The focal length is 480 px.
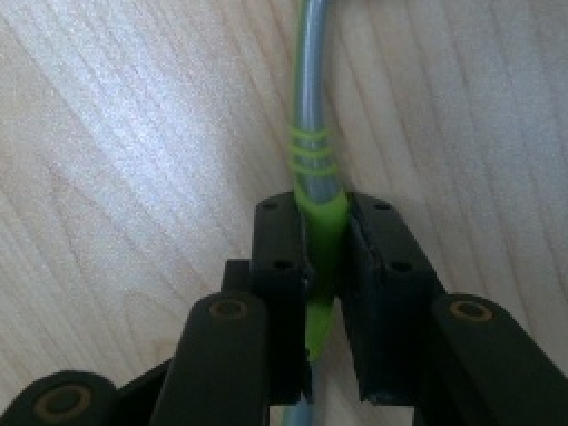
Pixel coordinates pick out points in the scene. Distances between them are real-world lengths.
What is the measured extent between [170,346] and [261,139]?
0.06 meters

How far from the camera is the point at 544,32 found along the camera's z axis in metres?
0.09

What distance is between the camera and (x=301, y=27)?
0.09m

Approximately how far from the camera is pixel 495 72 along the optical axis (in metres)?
0.10

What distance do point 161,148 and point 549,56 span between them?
0.261ft

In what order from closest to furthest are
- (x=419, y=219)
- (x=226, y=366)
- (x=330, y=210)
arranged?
1. (x=226, y=366)
2. (x=330, y=210)
3. (x=419, y=219)

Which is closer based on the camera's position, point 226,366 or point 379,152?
point 226,366

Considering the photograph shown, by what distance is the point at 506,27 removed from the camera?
9.3 centimetres

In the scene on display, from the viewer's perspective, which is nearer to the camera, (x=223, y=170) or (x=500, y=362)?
(x=500, y=362)

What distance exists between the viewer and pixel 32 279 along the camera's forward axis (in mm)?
111

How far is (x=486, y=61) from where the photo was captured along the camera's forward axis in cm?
9.6

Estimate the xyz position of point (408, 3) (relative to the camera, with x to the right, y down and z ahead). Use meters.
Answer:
(0.023, -0.039, 0.092)

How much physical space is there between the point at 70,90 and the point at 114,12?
0.02 meters

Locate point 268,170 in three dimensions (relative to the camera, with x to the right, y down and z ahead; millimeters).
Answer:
(-3, -9, 103)

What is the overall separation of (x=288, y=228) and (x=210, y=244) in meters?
0.03

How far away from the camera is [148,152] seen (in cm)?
10.1

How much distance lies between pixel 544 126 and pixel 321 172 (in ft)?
0.16

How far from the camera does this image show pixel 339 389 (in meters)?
0.12

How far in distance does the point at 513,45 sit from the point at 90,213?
9.4 centimetres

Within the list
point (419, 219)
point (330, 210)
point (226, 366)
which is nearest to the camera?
point (226, 366)

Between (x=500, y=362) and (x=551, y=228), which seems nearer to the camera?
(x=500, y=362)

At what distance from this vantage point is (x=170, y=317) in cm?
11.5

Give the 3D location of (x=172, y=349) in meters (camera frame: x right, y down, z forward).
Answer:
(-0.027, 0.033, 0.118)
